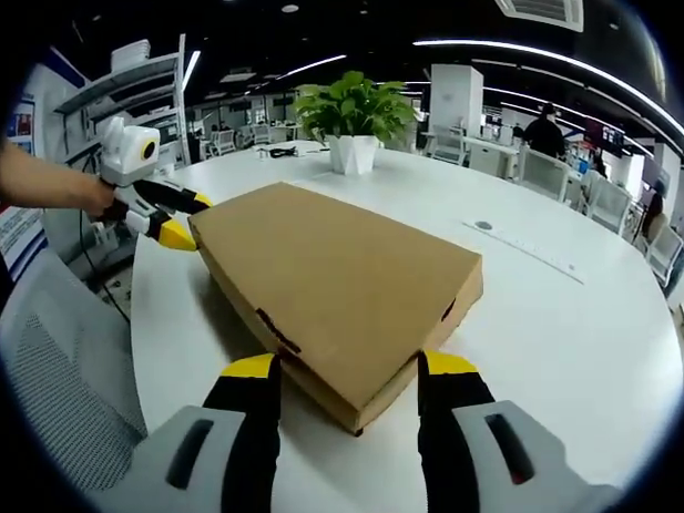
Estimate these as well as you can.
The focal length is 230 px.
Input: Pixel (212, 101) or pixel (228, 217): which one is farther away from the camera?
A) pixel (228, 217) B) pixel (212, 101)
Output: B) pixel (212, 101)
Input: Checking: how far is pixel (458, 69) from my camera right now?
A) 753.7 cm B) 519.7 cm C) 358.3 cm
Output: C) 358.3 cm
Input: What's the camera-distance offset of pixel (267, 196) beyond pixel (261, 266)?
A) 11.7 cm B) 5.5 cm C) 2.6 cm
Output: A) 11.7 cm
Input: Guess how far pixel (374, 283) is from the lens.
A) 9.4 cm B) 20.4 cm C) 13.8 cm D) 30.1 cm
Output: C) 13.8 cm
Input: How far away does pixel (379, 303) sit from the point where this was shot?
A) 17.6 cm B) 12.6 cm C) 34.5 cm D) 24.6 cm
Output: B) 12.6 cm
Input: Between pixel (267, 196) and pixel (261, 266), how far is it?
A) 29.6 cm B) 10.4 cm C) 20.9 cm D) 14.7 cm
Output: D) 14.7 cm
